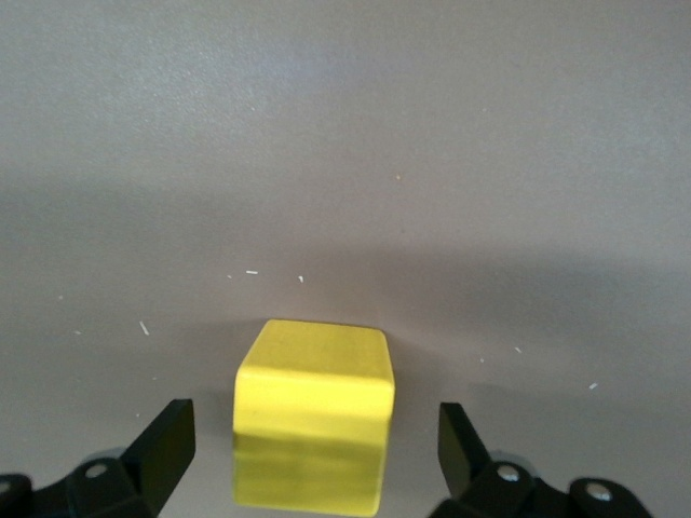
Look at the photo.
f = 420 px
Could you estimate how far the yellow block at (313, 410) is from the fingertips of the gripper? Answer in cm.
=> approx 3.7 centimeters
